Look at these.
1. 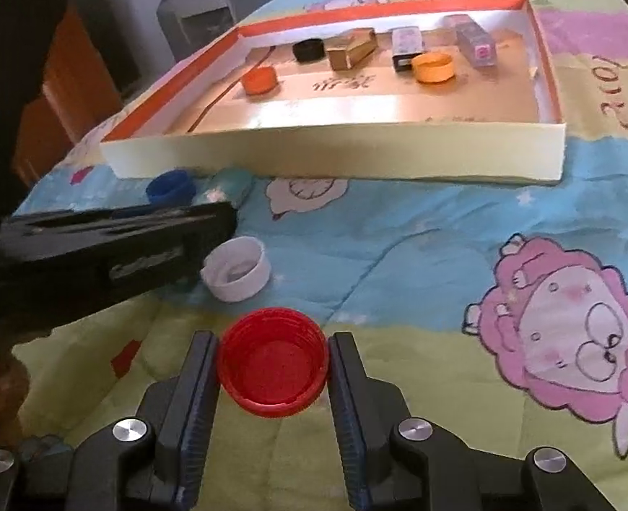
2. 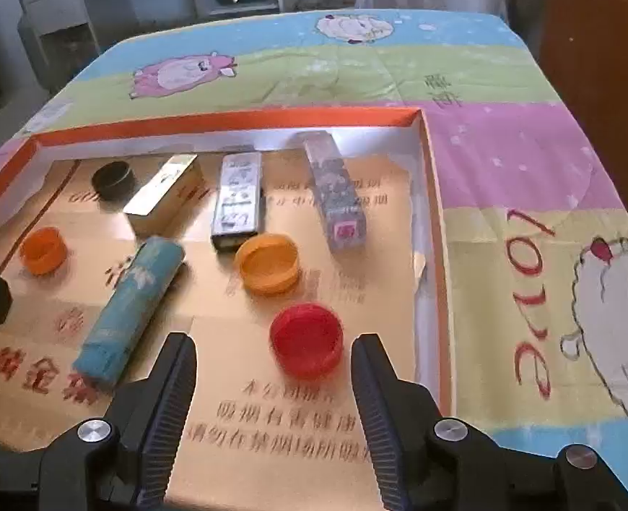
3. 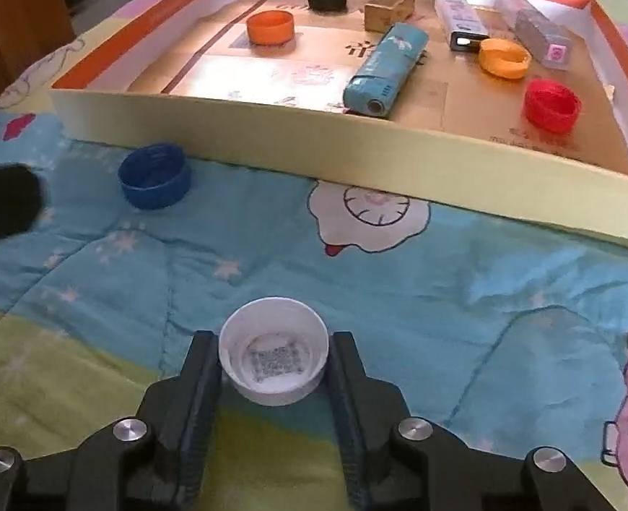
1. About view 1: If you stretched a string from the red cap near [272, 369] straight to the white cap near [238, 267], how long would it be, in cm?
8.7
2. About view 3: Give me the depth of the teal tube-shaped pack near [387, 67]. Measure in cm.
20.5
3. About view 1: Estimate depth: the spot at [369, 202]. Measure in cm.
21.7
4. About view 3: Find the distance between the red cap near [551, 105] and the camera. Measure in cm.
19.7
